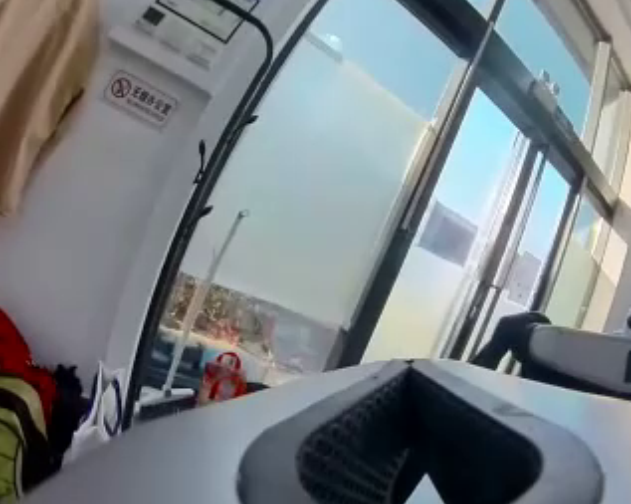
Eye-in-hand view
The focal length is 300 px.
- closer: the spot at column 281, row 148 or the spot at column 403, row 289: spot at column 281, row 148
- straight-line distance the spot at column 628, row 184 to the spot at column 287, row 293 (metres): 3.95
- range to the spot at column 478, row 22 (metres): 1.42
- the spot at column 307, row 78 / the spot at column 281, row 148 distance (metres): 0.38
